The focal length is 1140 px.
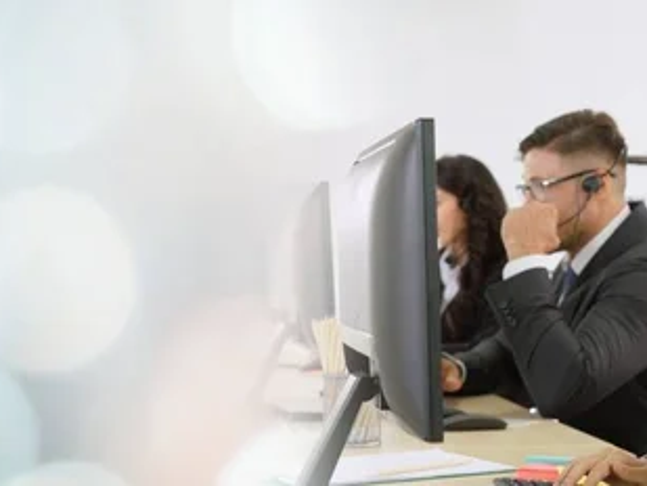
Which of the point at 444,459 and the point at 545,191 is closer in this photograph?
the point at 444,459

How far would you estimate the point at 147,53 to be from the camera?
4536 millimetres

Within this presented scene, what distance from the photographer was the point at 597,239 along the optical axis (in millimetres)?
2376

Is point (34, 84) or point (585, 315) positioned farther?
point (34, 84)

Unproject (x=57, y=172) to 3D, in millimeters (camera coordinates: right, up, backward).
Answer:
(-842, 223, -3737)

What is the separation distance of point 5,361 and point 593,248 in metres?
2.07

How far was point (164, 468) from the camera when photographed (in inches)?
134

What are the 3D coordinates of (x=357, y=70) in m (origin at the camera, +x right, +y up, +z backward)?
(0.15, 0.78, -5.19)

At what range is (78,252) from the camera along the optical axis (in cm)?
385

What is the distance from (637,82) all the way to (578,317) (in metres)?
3.31

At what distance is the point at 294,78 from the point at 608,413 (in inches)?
125

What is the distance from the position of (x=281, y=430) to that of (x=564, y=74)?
391cm

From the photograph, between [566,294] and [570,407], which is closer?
[570,407]

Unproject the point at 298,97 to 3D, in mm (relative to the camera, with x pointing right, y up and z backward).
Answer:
(-109, 644, -5083)

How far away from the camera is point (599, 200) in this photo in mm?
2437

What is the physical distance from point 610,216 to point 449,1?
309 centimetres

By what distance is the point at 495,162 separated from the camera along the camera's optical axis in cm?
523

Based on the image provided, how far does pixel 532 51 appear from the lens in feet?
17.4

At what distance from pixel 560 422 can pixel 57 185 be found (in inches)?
86.7

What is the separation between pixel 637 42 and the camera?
531 centimetres

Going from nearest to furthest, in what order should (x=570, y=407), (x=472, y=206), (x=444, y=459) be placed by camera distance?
1. (x=444, y=459)
2. (x=570, y=407)
3. (x=472, y=206)

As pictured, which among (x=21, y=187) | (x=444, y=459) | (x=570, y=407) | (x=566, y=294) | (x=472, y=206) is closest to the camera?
(x=444, y=459)

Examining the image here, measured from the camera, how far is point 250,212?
3.94 m
